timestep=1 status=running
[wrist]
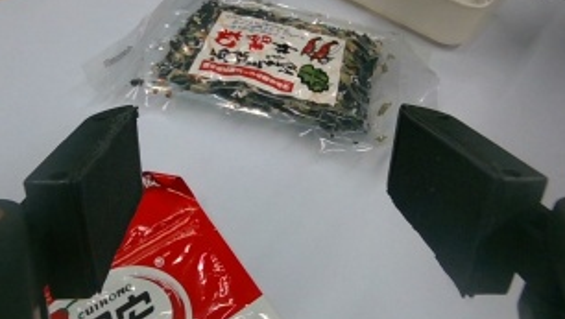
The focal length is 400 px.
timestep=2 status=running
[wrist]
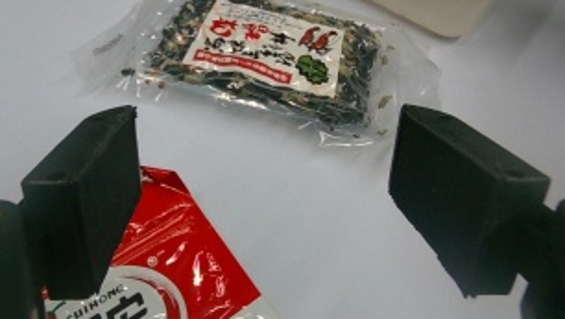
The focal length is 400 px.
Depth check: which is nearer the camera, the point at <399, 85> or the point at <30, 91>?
The point at <30, 91>
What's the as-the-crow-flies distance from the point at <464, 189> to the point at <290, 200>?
18.0 cm
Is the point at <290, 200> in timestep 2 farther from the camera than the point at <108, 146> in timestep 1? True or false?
True
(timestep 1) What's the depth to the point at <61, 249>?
7.2 cm
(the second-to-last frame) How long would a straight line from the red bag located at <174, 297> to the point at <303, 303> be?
7.2 cm
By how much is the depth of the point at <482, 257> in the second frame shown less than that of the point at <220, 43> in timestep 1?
26.2 cm
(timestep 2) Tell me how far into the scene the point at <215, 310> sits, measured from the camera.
20.6 cm
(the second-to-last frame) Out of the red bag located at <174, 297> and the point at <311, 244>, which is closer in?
The red bag located at <174, 297>
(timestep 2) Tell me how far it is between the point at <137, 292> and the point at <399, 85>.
24.5 cm
